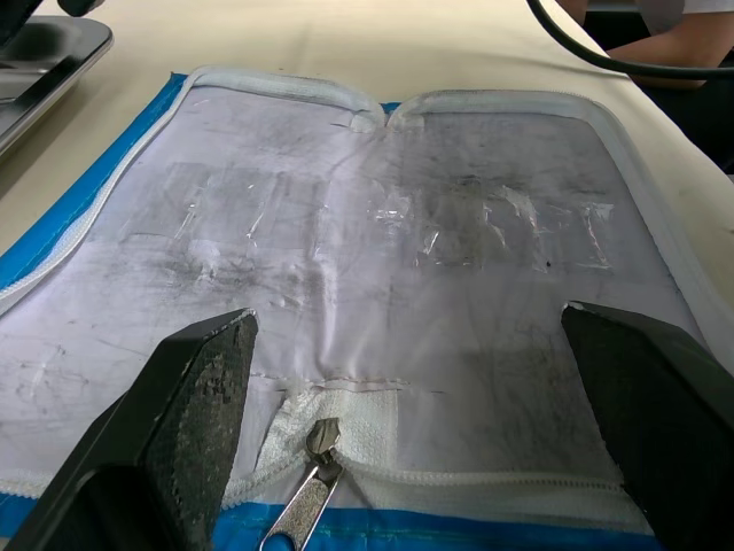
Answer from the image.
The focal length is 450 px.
Along the camera's viewing axis, the spot at (344, 381) is 3.9 inches out.
The spot at (344, 381) lies at a distance from the spot at (434, 127) of about 4.6 inches.
The spot at (434, 127) appears at a camera distance of 7.0 inches.
